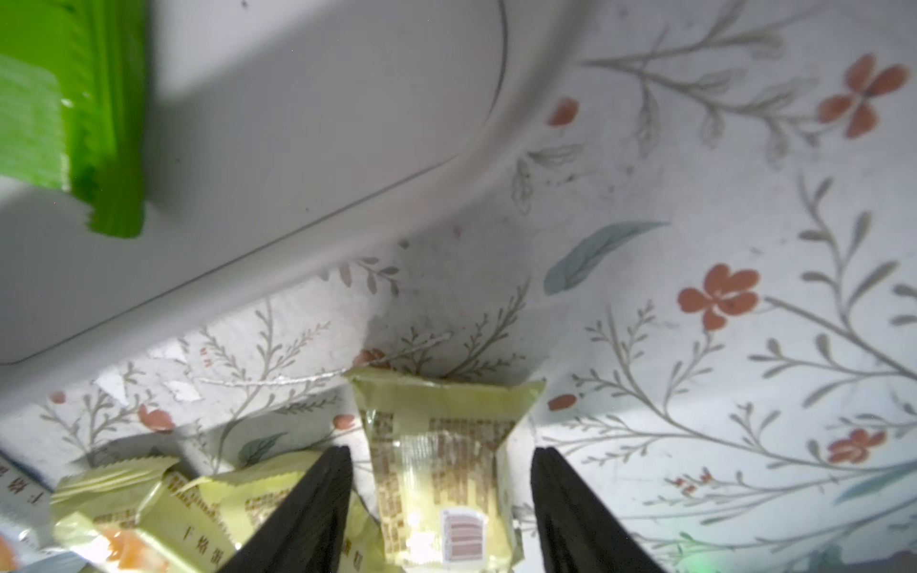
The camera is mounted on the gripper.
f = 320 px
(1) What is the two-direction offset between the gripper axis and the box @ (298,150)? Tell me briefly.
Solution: Approximately 3.3 centimeters to the left and 8.0 centimeters up.
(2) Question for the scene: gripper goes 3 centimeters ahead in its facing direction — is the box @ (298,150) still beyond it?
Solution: no
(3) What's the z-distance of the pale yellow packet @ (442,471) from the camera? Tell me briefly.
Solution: About 9.4 centimeters.
